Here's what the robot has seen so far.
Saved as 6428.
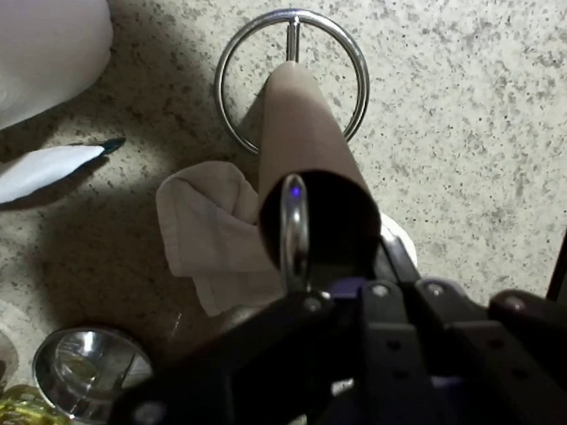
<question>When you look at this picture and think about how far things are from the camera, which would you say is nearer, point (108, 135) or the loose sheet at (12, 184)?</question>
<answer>The loose sheet at (12, 184) is closer to the camera.</answer>
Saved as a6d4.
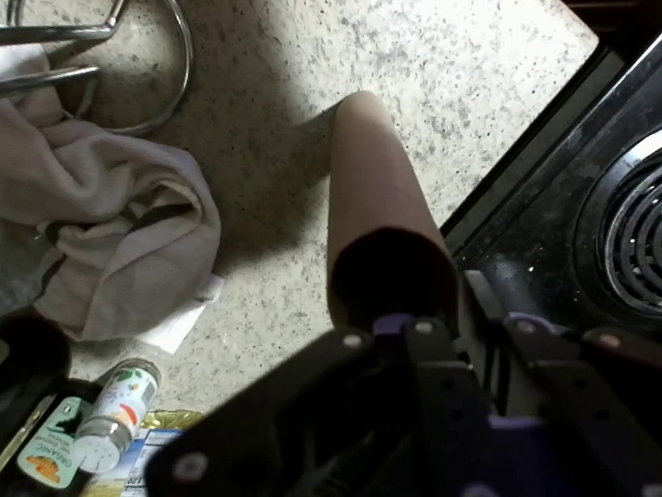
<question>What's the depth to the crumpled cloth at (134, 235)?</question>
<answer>Estimated at 399 mm.</answer>
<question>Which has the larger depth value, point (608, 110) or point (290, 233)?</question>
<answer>Point (290, 233), by depth.</answer>
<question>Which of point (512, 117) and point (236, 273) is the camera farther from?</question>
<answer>I think point (236, 273).</answer>
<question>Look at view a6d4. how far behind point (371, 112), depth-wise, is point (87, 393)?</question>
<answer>Point (87, 393) is farther by 169 mm.</answer>
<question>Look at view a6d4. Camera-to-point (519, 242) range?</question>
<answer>The depth is 406 mm.</answer>
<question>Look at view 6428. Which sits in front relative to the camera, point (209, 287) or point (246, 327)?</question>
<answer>Closer: point (246, 327)</answer>
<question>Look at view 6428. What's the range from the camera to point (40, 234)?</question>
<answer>Point (40, 234) sits about 485 mm away.</answer>
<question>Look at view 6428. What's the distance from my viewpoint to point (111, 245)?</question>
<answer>Maybe 489 mm.</answer>
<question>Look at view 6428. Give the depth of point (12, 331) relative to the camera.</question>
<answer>Somewhere near 531 mm.</answer>
